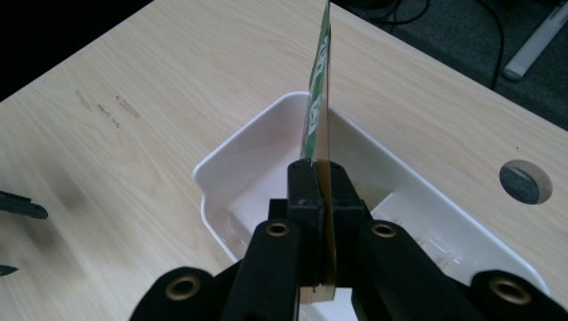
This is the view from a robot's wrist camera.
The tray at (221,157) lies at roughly 0.243m from the camera.
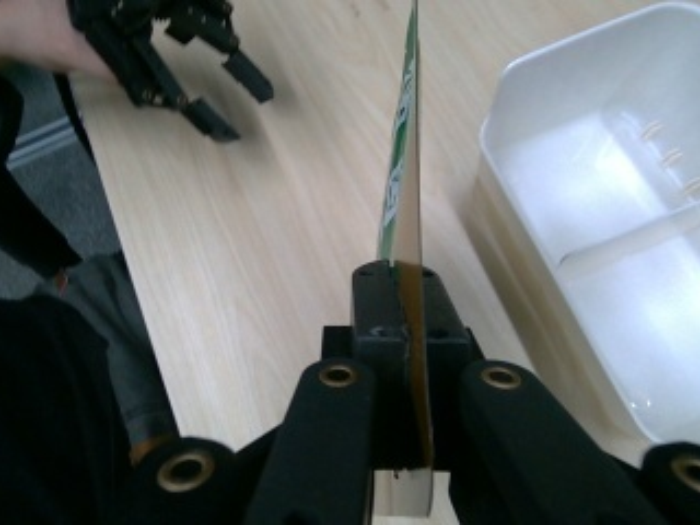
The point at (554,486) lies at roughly 0.050m from the camera.
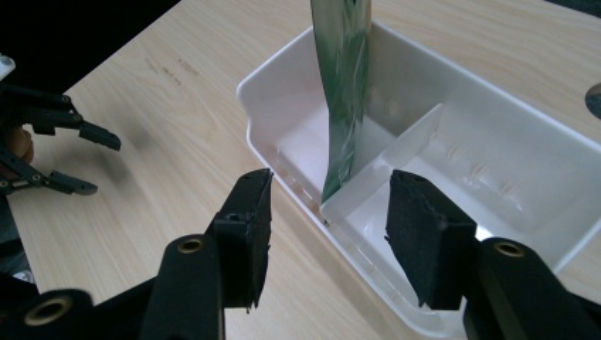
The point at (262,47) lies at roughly 0.404m from the camera.
